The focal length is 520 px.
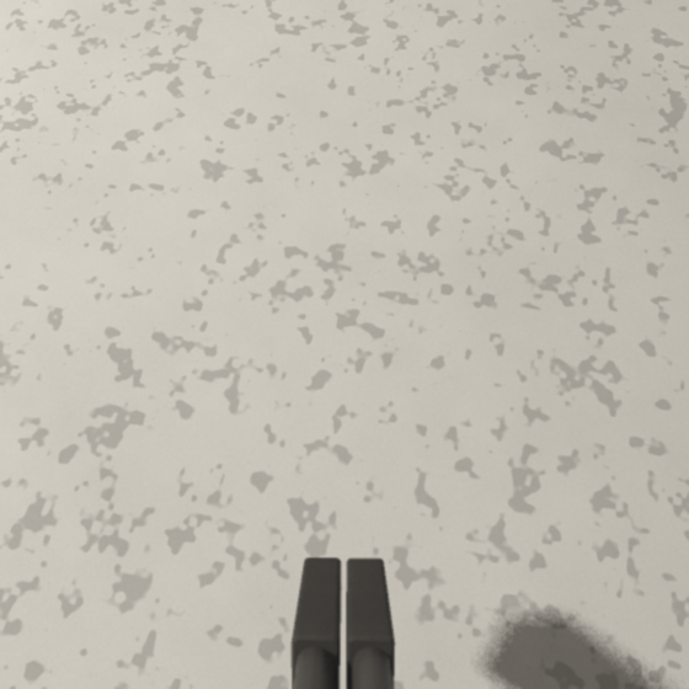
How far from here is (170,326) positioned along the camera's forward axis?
16.6 cm

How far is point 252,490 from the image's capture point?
0.149 metres

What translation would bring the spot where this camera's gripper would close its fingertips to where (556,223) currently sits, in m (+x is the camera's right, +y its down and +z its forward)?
(0.074, -0.092, 0.077)

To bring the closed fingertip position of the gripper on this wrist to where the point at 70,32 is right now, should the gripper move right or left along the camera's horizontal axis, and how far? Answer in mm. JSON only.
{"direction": "left", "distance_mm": 112}

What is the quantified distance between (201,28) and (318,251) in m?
0.116

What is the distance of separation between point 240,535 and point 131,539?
3.0cm

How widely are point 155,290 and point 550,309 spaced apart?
129 millimetres

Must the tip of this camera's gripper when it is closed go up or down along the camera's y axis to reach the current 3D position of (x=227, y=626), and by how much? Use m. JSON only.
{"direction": "down", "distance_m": 0.025}

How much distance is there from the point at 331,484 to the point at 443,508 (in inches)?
1.28

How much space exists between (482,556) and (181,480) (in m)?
0.087

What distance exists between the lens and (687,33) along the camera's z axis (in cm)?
21.1

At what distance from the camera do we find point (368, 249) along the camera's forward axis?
176 mm

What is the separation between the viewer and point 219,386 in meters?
0.159

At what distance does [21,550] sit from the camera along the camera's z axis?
5.63 inches

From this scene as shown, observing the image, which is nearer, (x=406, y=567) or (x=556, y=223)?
(x=406, y=567)

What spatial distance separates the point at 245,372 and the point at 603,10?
21.0 cm

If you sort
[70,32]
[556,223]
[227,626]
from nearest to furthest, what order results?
[227,626] < [556,223] < [70,32]

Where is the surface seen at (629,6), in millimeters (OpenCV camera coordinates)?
(119, -141, 217)

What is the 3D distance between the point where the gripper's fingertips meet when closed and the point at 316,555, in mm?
42

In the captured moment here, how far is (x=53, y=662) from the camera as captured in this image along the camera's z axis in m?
0.134

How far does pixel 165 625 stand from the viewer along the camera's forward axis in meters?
0.137

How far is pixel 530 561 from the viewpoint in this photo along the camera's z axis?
5.59 inches

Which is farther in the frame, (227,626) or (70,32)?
(70,32)

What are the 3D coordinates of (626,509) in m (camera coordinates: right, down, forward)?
(0.080, 0.047, 0.147)

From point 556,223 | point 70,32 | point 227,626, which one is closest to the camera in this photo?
point 227,626

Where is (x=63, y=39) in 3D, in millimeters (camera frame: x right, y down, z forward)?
(-114, -124, 211)

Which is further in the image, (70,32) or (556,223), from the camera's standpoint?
(70,32)
